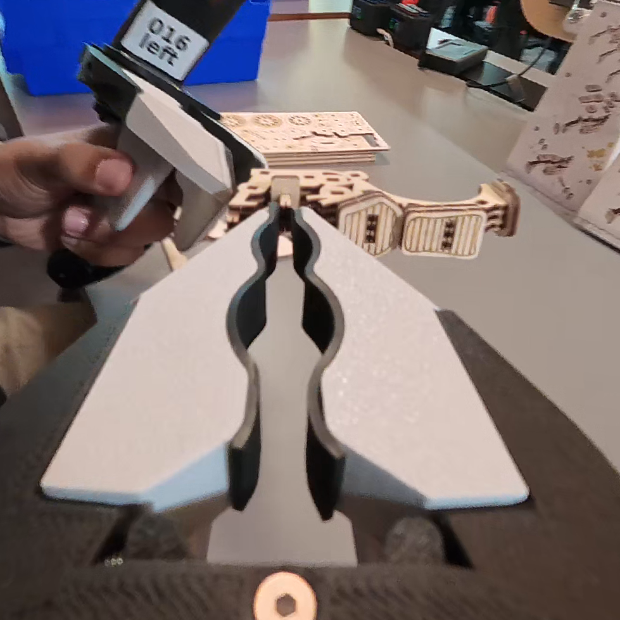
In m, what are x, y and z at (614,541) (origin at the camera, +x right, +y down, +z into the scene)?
(0.035, 0.026, 0.065)

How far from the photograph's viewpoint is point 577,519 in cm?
6.6

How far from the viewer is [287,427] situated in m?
0.264

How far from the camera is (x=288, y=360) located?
29.5cm

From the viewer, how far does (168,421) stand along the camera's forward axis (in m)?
0.074

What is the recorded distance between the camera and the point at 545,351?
12.91 inches

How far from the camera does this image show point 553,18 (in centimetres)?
46.2

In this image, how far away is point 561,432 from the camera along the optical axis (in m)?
0.076

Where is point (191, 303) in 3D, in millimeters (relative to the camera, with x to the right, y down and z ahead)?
(-23, -2, 95)

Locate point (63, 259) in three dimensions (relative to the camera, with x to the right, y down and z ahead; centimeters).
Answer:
(-14.0, -2.9, 28.0)

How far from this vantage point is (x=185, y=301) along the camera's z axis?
0.095m

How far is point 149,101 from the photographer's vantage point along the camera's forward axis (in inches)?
7.48
